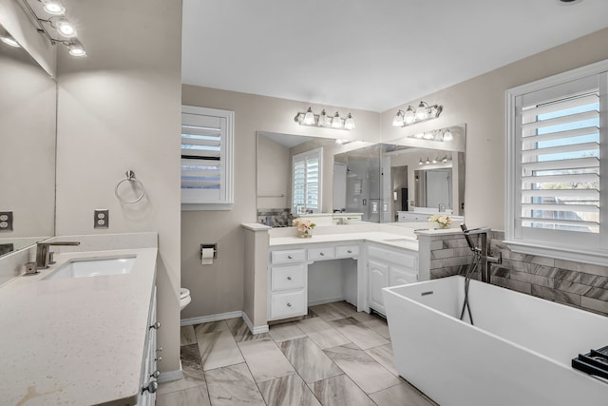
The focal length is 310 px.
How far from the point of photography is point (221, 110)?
3.33 meters

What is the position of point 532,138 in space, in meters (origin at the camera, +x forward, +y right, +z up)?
(2.43, 1.79, 0.51)

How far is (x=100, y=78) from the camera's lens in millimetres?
1937

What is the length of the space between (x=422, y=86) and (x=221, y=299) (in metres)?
3.11

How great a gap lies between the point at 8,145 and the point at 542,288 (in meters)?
3.44

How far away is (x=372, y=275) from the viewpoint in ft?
11.1

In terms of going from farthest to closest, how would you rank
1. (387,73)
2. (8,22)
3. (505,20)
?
(387,73) → (505,20) → (8,22)

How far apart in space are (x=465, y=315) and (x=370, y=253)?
1101 millimetres

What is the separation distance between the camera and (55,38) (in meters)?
1.80

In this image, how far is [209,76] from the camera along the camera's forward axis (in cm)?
304

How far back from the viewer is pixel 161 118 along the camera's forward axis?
209 centimetres

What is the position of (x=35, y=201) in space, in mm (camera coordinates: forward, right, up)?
(1600, -1382, 10)

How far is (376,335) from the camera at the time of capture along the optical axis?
2969 mm

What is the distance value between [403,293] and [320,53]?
2034 mm

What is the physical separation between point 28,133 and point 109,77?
64 centimetres

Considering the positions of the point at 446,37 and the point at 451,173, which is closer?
the point at 446,37

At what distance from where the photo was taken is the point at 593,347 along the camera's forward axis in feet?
6.06

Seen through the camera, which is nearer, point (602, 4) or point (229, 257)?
point (602, 4)

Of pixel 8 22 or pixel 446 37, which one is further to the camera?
pixel 446 37

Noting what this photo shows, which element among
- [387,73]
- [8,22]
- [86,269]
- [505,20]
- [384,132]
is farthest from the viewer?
[384,132]

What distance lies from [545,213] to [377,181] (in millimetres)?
1907

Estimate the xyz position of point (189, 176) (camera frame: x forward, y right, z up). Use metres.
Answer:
(3.19, -1.17, 0.27)

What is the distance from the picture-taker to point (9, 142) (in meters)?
1.36
